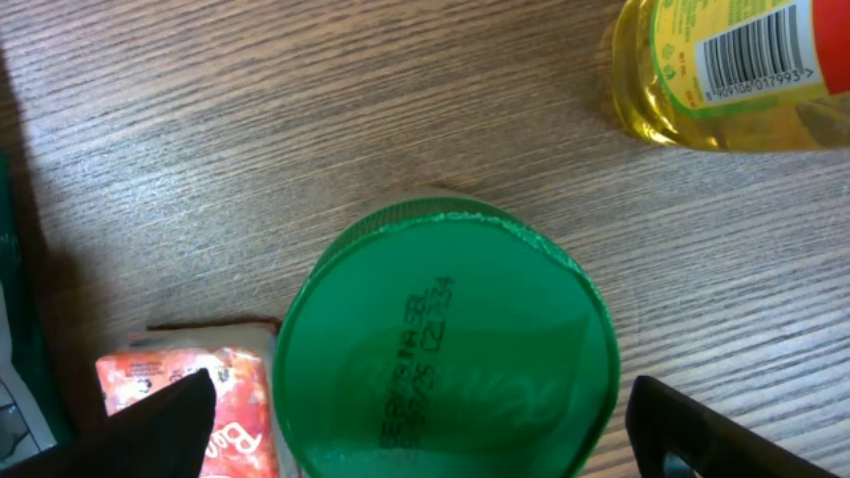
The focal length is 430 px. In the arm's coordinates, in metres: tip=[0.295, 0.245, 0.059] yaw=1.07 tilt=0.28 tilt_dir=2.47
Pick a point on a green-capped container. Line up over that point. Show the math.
Green-capped container: pixel (452, 347)
Going straight down, the gripper lands at: (419, 396)
Gap right in the picture ~ 0.006 m
Gap up in the picture ~ 0.017 m
Picture right, in the arm's axes = (cos(yaw), sin(yaw)) = (cos(1.07), sin(1.07)) = (0.480, 0.877)
Picture up, in the arm's axes = (-sin(yaw), cos(yaw)) = (-0.877, 0.480)
Move = gap right * picture right + gap up * picture up = 0.006 * (0.480, 0.877) + 0.017 * (-0.877, 0.480) = (-0.012, 0.013) m
New position = tip + move = (0.295, 0.245) + (-0.012, 0.013) = (0.283, 0.258) m
Distance to move = sqrt((-0.012)**2 + 0.013**2) = 0.018 m
Lined up before moving (within 0.02 m)? 0.018 < 0.02, so yes
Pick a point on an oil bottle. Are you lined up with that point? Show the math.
Oil bottle: pixel (724, 73)
Going straight down, the gripper lands at: (419, 396)
Gap right in the picture ~ 0.074 m
Gap up in the picture ~ 0.073 m
Picture right, in the arm's axes = (cos(yaw), sin(yaw)) = (cos(1.07), sin(1.07)) = (0.480, 0.877)
Picture up, in the arm's axes = (-sin(yaw), cos(yaw)) = (-0.877, 0.480)
Move = gap right * picture right + gap up * picture up = 0.074 * (0.480, 0.877) + 0.073 * (-0.877, 0.480) = (-0.029, 0.100) m
New position = tip + move = (0.295, 0.245) + (-0.029, 0.100) = (0.266, 0.345) m
Distance to move = sqrt((-0.029)**2 + 0.100**2) = 0.104 m
Lined up (within 0.02 m)? 0.104 >= 0.02, so no
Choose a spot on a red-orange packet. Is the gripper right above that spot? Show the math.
Red-orange packet: pixel (242, 414)
Going straight down, the gripper lands at: (419, 396)
Gap right in the picture ~ -0.056 m
Gap up in the picture ~ -0.029 m
Picture right, in the arm's axes = (cos(yaw), sin(yaw)) = (cos(1.07), sin(1.07)) = (0.480, 0.877)
Picture up, in the arm's axes = (-sin(yaw), cos(yaw)) = (-0.877, 0.480)
Move = gap right * picture right + gap up * picture up = -0.056 * (0.480, 0.877) + (-0.029) * (-0.877, 0.480) = (-0.001, -0.063) m
New position = tip + move = (0.295, 0.245) + (-0.001, -0.063) = (0.294, 0.182) m
Distance to move = sqrt((-0.001)**2 + (-0.063)**2) = 0.063 m
Lined up (within 0.02 m)? 0.063 >= 0.02, so no
